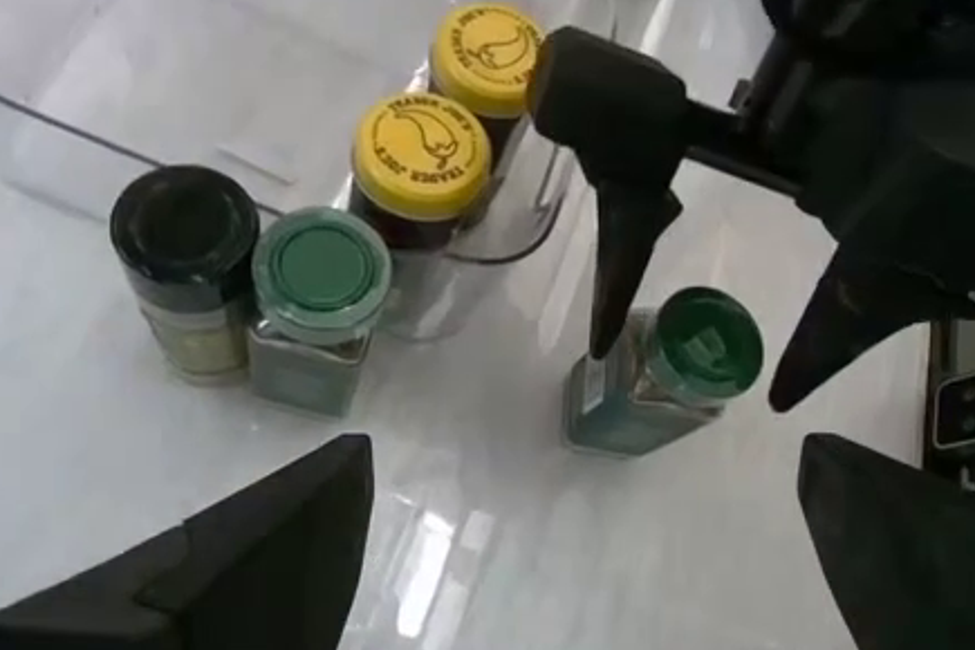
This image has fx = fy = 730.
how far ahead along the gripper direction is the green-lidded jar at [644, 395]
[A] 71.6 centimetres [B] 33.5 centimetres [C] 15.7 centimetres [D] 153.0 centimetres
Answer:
C
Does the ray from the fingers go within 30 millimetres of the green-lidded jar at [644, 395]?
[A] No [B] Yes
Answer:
A
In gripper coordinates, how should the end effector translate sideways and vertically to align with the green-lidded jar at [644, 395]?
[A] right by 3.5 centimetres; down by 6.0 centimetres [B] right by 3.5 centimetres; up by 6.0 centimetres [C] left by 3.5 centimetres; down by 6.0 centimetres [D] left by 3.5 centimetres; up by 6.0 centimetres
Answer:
A
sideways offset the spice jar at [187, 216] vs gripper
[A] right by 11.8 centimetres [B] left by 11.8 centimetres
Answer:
B
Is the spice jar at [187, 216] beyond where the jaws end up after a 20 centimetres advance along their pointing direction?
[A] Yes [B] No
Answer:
B
